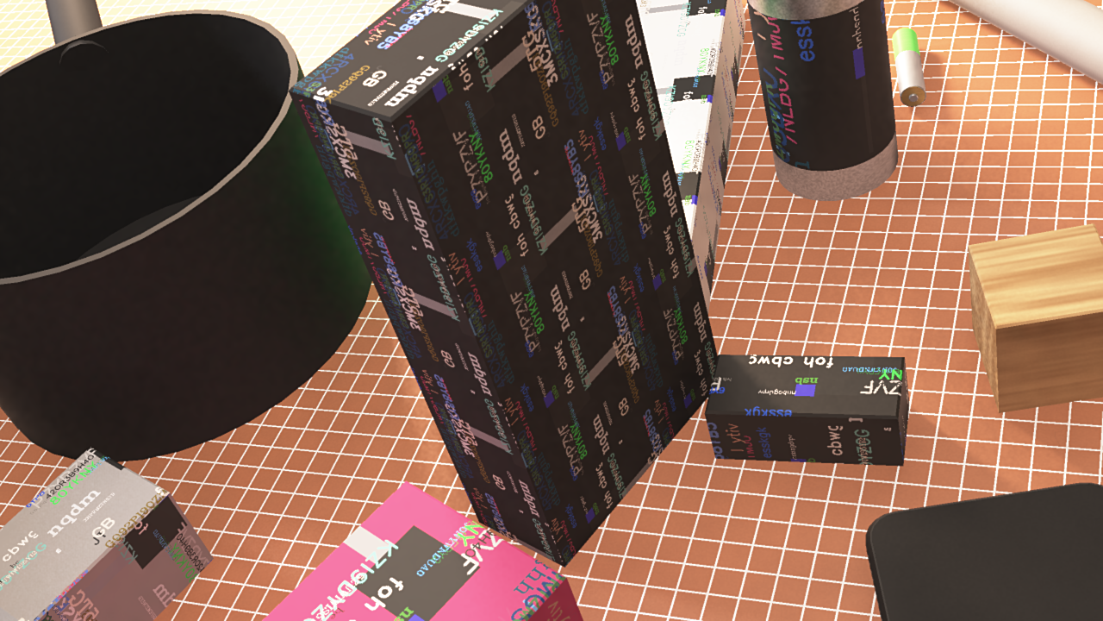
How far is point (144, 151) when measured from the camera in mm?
624

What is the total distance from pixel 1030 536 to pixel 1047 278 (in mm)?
82

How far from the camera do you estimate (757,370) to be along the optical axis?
0.449 metres

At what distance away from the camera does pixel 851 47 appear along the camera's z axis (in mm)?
492

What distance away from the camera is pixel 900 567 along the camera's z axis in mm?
400

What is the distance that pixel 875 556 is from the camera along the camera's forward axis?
15.94 inches

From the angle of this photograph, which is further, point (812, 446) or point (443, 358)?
point (812, 446)

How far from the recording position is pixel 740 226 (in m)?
0.540

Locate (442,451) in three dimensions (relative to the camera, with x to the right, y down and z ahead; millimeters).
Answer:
(-39, 50, 490)

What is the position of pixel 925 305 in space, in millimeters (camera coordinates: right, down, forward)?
(131, -2, 485)

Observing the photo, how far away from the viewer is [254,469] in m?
0.507

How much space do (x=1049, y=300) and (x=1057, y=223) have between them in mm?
90

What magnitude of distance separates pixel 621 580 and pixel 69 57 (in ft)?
1.101

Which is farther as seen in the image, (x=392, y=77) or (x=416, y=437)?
(x=416, y=437)

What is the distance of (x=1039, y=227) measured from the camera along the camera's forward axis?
0.500 meters

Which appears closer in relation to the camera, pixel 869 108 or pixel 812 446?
pixel 812 446

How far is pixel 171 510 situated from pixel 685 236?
0.192 m
